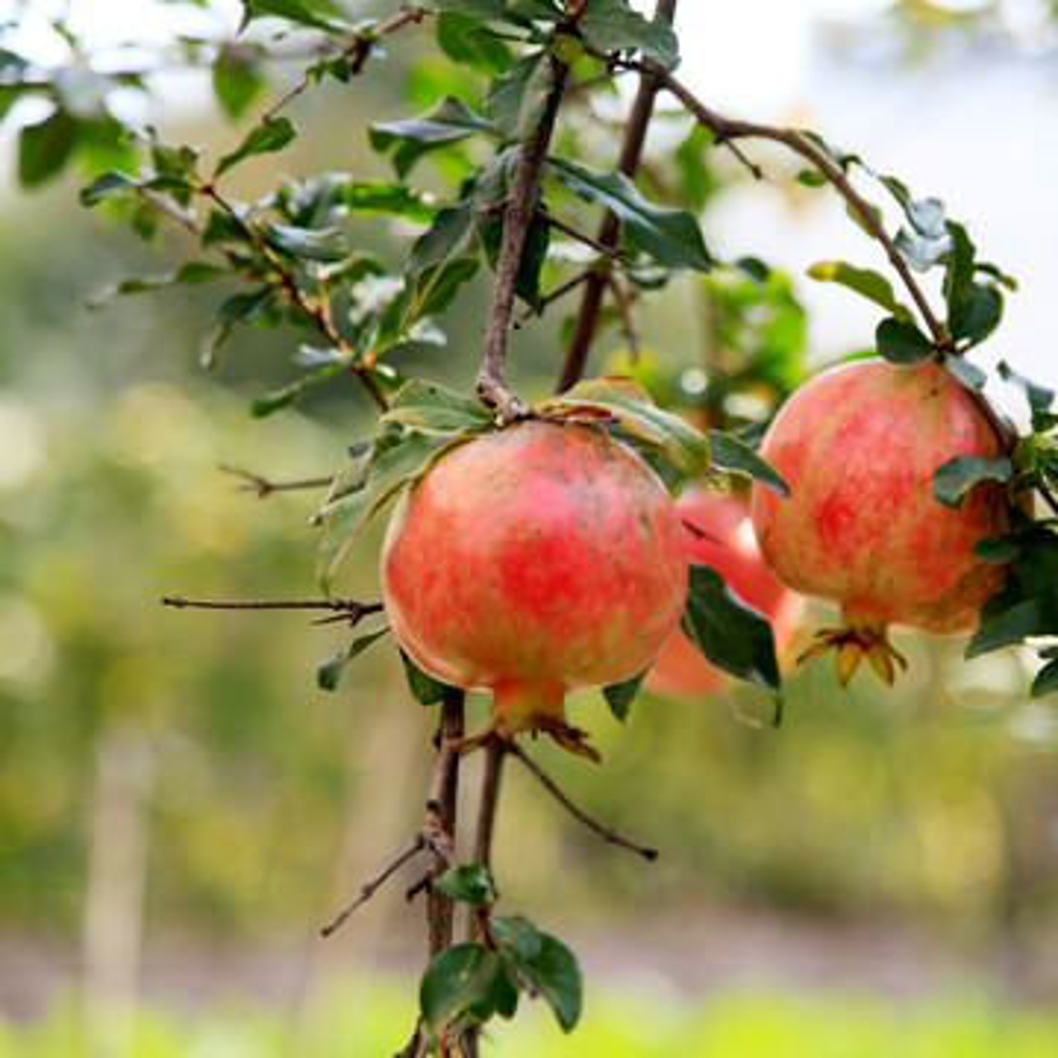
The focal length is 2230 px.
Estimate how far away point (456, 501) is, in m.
0.597
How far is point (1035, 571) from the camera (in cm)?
67.0
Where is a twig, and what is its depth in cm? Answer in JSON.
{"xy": [515, 251], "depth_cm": 61.9}
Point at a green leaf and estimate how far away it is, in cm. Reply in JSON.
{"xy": [636, 418], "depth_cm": 61.0}
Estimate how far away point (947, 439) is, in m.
0.694
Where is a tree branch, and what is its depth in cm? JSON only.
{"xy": [286, 603], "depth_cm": 65.3}
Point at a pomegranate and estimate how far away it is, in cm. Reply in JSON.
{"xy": [536, 571], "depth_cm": 59.1}
